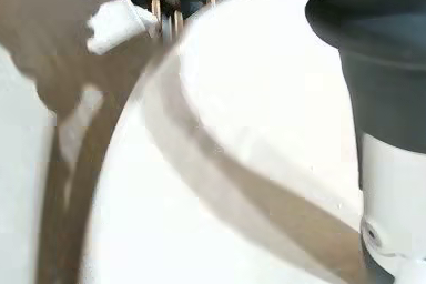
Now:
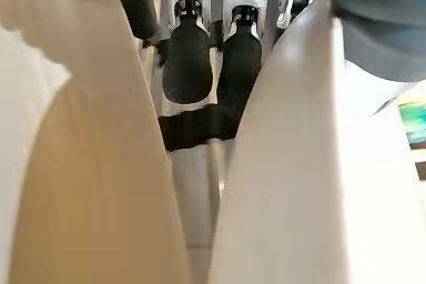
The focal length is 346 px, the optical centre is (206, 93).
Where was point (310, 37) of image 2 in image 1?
moved
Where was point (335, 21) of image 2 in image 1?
moved
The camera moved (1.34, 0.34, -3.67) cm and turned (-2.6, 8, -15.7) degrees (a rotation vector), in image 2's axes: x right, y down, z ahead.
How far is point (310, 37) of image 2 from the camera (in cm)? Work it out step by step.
Match in image 1: it moved, so can't triangulate
Depth by eye ≈ 7.9 cm
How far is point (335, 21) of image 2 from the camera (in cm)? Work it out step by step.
Match in image 1: it moved, so can't triangulate
Depth by eye ≈ 7.6 cm
